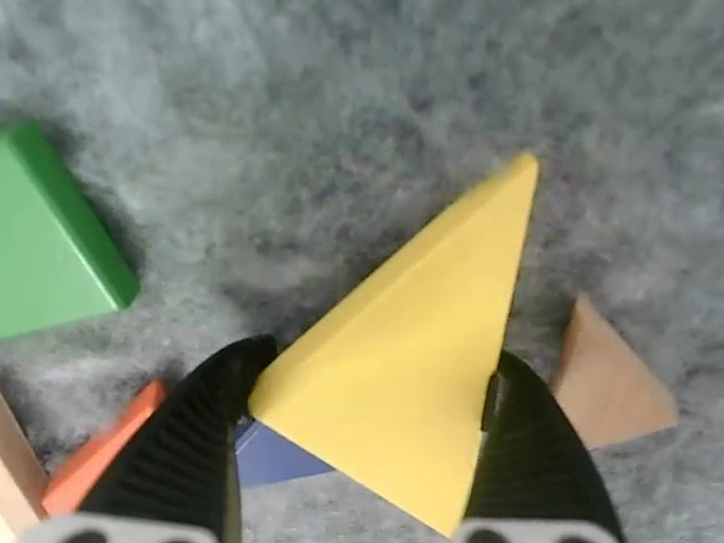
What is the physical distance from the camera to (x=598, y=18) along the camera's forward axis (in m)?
0.07

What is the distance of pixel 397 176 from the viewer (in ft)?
0.29

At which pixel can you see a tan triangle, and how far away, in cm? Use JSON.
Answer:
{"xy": [612, 384], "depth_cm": 11.2}

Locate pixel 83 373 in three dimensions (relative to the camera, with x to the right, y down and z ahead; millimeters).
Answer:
(-59, 22, 119)

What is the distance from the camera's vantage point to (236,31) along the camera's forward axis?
7.6 centimetres

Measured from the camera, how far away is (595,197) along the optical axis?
9.0 centimetres

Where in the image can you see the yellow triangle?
(416, 343)

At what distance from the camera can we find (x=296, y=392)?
0.10 meters

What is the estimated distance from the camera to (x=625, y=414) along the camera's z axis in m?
0.12

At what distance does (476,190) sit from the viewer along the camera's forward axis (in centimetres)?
9.0

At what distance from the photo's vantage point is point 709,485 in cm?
14.0

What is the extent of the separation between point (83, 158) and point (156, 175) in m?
0.01

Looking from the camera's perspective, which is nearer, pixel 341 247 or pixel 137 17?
pixel 137 17

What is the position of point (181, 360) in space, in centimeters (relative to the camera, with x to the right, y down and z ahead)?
(-3.8, 1.9, 11.6)

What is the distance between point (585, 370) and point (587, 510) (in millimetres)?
37

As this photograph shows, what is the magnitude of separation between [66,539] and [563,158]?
0.09 meters

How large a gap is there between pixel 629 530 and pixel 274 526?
99mm

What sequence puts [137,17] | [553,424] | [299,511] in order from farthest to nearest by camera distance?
[299,511] → [553,424] → [137,17]

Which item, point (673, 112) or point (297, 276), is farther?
point (297, 276)
